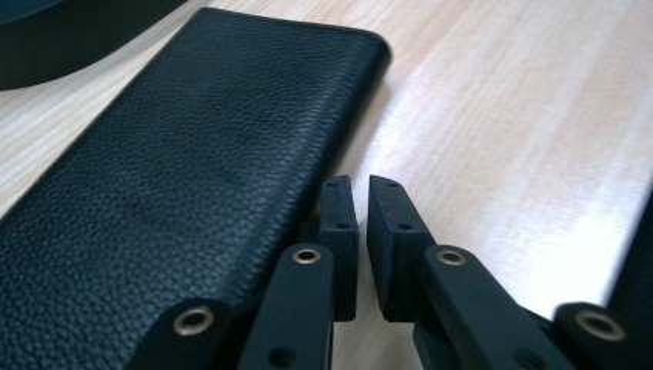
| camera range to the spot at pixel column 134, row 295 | 0.094 m |
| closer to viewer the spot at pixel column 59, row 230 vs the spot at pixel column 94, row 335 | The spot at pixel column 94, row 335 |
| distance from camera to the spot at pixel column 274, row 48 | 0.139 m |
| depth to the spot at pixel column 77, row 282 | 0.101 m |
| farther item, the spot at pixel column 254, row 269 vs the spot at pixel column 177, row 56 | The spot at pixel column 177, row 56 |
